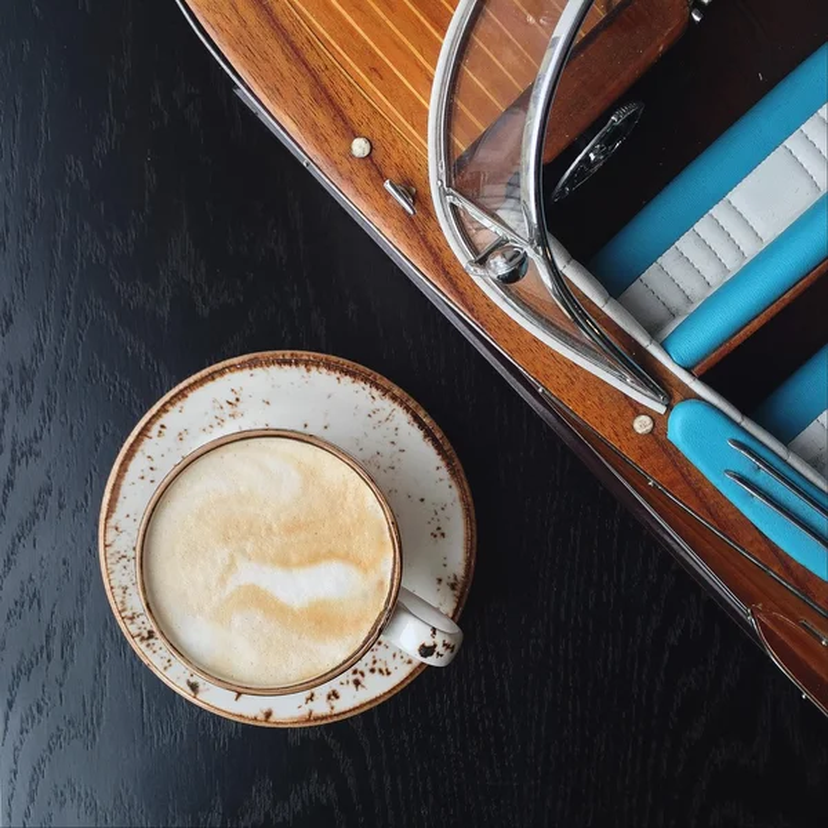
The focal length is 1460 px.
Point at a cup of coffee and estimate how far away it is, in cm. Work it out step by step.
Location: (278, 567)
Opposite edges: (148, 507), (457, 647)
Apparent size = √((457 - 148)² + (647 - 507)²) = 339 px
Real size ≈ 12.5 cm
Distance = focal length · real size / apparent size = 1460 · 12.5 / 339 = 53.8 cm
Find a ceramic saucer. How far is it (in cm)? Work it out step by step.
Location: (340, 424)
Opposite edges: (105, 496), (472, 518)
Apparent size = √((472 - 105)² + (518 - 496)²) = 368 px
Real size ≈ 14.3 cm
Distance = focal length · real size / apparent size = 1460 · 14.3 / 368 = 56.7 cm
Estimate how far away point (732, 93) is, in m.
0.570
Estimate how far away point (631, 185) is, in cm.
57.1
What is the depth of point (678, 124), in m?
0.571
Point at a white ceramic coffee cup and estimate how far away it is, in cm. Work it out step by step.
Location: (387, 625)
Opposite edges: (152, 501), (456, 650)
Apparent size = √((456 - 152)² + (650 - 501)²) = 339 px
Real size ≈ 12.4 cm
Distance = focal length · real size / apparent size = 1460 · 12.4 / 339 = 53.4 cm
